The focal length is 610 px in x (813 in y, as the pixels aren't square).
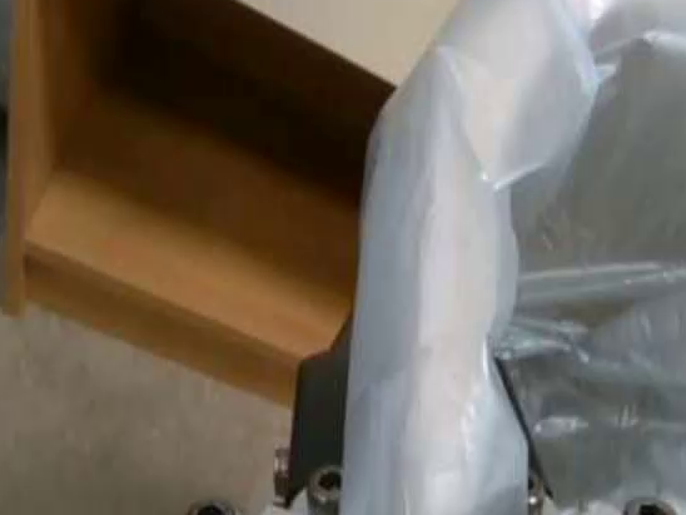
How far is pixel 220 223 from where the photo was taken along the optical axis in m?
0.557

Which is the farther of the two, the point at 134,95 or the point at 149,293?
the point at 134,95

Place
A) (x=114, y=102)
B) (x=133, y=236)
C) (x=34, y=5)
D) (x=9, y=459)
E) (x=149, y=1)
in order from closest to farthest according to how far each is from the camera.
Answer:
(x=34, y=5) < (x=9, y=459) < (x=133, y=236) < (x=114, y=102) < (x=149, y=1)

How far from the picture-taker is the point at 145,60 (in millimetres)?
642

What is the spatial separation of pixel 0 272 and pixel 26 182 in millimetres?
108

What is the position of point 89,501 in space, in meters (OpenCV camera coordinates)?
(-0.187, 0.135, 0.442)

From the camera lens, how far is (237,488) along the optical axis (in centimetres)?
49.8

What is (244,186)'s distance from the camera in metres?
0.600

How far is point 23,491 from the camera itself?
16.79 inches

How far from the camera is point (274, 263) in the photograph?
560mm

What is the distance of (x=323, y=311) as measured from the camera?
55.2 cm

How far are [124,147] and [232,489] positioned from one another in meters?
0.249

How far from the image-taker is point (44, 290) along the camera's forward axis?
0.496 metres

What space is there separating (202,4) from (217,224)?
22.3 centimetres

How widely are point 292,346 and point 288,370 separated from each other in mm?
26

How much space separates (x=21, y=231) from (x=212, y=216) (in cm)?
15.8

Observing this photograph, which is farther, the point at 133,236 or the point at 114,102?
the point at 114,102

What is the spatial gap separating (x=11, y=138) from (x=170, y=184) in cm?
15.7

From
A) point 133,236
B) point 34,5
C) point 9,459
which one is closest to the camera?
point 34,5

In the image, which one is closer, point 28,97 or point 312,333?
point 28,97

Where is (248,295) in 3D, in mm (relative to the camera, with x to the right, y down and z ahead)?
(-81, 25, 525)

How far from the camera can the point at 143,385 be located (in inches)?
20.10

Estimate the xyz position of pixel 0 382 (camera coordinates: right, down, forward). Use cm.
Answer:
(-26.3, 7.2, 46.3)
